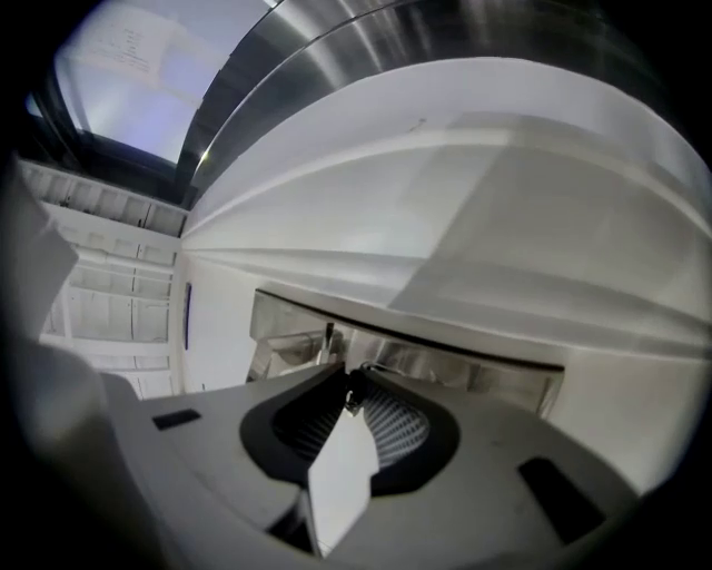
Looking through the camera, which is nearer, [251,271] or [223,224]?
[251,271]

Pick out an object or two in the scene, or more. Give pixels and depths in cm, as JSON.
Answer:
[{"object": "small key", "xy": [350, 393], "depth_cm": 10.5}]

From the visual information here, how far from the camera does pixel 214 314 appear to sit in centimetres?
32.4

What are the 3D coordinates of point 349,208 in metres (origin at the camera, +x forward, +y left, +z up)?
(0.104, 0.004, 0.048)

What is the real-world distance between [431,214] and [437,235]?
0.038 feet

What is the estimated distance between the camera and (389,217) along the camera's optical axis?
9.1 centimetres

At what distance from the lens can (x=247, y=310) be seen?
0.237m

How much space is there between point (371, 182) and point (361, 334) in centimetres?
10.7

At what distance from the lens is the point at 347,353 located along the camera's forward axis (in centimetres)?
12.9

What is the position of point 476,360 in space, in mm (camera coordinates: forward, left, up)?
(85, -74, -47)

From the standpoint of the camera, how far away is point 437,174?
0.075 metres

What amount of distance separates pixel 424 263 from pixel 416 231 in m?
0.018

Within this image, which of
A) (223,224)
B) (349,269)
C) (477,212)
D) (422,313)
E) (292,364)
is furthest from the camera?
(223,224)

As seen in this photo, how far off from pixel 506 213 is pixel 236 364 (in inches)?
15.20

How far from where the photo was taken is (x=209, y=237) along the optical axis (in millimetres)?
280

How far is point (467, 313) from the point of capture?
2.99 inches

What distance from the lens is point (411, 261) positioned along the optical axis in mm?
89

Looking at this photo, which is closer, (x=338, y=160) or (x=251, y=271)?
(x=338, y=160)
